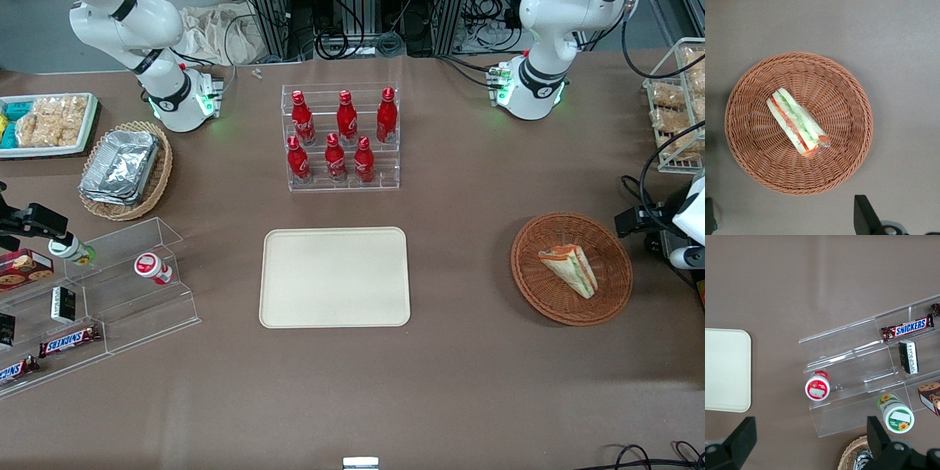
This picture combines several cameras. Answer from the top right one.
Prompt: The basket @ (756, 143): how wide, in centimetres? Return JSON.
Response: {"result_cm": 29.1}

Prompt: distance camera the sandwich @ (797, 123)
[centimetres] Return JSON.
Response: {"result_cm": 42.7}

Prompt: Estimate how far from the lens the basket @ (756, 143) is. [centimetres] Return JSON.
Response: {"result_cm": 53.1}

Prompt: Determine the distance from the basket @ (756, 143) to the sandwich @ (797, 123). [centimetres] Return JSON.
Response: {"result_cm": 15.3}

